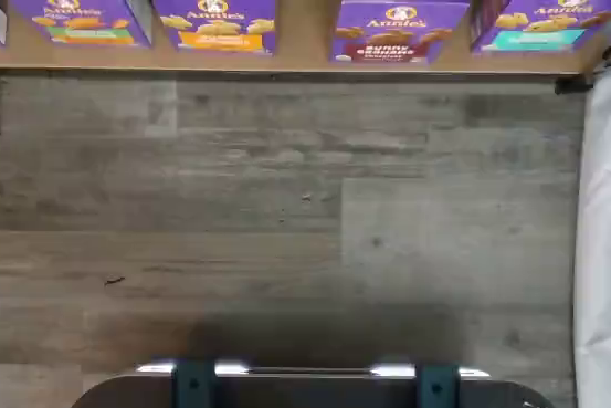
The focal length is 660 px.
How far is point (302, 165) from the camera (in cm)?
99.8
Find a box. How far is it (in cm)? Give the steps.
Location: (399, 31)
Opposite edges: (336, 32), (453, 32)
Span in the image = 453 - 336 = 117 px
Actual span ≈ 13.9 cm
Distance = focal length * actual span / span in the image = 660 * 13.9 / 117 = 78.4 cm
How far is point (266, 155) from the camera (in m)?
1.00
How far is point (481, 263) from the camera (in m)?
0.99
